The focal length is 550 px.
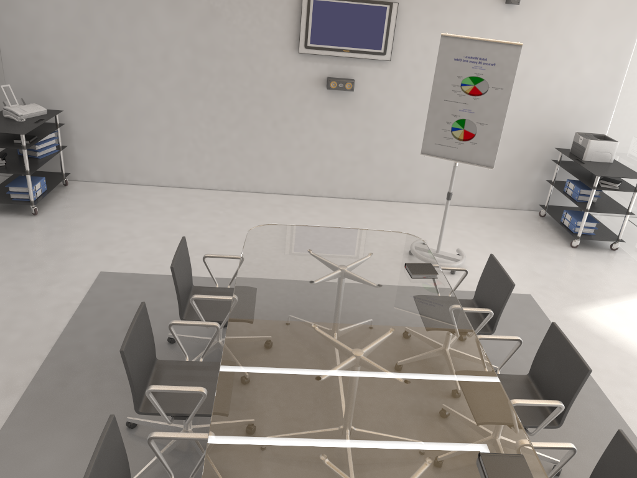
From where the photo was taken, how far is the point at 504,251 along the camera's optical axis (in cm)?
580

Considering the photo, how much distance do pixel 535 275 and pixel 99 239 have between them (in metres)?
4.21

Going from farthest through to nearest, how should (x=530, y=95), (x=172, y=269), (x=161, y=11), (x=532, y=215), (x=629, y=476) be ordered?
1. (x=532, y=215)
2. (x=530, y=95)
3. (x=161, y=11)
4. (x=172, y=269)
5. (x=629, y=476)

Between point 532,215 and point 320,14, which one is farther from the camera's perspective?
point 532,215

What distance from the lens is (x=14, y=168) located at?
5447 mm

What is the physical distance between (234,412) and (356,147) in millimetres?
4590

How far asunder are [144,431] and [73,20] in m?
4.55

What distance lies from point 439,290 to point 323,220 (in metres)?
2.80

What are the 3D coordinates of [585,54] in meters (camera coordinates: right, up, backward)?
(2.98, 2.06, -6.16)

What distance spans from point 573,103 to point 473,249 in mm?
2227

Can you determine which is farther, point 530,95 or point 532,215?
point 532,215

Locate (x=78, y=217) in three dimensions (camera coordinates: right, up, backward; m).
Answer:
(-2.45, 0.22, -5.63)

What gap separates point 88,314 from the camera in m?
4.13

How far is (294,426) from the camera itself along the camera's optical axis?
7.61 ft

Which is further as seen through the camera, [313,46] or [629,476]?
[313,46]

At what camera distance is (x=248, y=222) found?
5.88 metres

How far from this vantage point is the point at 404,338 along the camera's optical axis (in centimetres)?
297

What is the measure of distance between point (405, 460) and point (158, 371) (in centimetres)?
146

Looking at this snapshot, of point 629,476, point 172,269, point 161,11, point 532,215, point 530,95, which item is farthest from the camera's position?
point 532,215

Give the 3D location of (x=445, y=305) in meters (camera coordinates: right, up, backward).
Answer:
(0.76, -0.40, -3.30)

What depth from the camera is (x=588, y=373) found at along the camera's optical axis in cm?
273

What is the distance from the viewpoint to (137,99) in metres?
6.15

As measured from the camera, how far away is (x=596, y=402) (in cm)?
374
